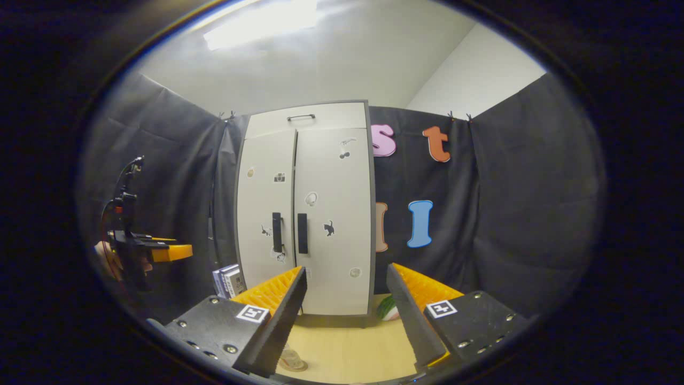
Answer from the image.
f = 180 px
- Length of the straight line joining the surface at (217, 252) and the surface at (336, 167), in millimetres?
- 1045mm
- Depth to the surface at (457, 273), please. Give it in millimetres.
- 867mm
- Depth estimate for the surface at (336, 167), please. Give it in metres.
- 0.536m
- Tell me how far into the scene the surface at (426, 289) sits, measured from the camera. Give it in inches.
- 3.8in
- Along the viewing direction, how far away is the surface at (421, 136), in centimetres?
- 93.2cm
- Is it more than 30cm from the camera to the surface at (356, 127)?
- yes
